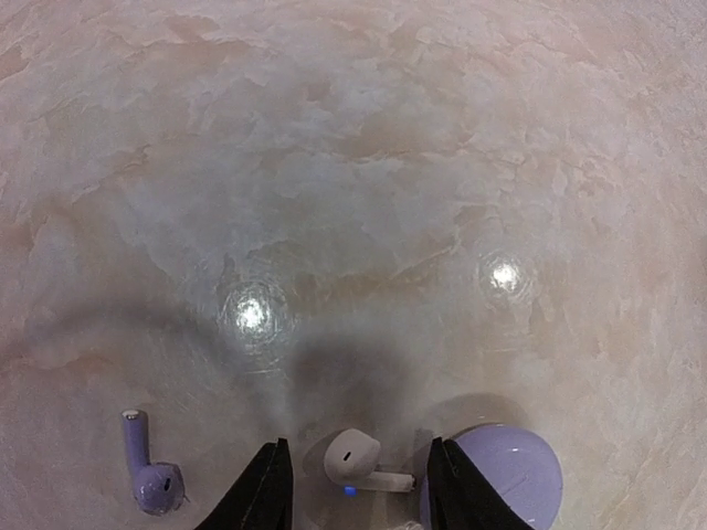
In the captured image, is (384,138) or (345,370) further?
(384,138)

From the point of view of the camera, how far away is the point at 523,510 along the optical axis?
97mm

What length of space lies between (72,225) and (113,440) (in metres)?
0.08

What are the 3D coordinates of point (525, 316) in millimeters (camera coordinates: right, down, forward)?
(62, 19, 133)

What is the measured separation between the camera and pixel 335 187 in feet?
0.44

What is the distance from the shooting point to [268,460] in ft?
0.27

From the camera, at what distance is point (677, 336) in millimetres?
143

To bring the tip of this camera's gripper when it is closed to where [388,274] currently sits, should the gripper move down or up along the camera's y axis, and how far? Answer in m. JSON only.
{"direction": "up", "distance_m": 0.048}

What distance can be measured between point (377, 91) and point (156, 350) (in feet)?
0.41

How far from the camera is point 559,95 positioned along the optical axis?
0.16 meters

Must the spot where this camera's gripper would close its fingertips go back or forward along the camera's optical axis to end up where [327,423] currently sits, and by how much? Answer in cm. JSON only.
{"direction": "forward", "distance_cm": 2.1}

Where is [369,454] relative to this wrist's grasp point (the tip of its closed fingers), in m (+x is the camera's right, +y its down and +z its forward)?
(0.003, 0.006, 0.014)

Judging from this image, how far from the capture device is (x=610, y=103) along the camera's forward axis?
170mm

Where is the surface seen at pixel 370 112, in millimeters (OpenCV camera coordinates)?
(6, -59, 144)

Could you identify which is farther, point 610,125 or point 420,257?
point 610,125

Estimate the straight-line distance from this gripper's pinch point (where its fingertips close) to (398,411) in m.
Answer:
0.03

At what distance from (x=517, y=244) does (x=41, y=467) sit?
197 millimetres

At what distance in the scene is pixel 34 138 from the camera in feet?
0.40

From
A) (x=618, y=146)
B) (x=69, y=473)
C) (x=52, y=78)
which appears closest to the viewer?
(x=69, y=473)

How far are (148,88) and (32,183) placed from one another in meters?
0.06

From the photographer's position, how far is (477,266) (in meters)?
0.14

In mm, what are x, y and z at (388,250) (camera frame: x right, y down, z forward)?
(11, -5, 131)

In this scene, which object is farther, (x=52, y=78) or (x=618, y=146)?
(x=618, y=146)

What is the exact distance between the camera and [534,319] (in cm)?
13.3

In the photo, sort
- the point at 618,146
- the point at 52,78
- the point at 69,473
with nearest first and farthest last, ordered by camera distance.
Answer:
the point at 69,473
the point at 52,78
the point at 618,146

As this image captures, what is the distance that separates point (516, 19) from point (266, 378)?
0.21m

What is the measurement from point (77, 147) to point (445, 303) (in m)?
0.15
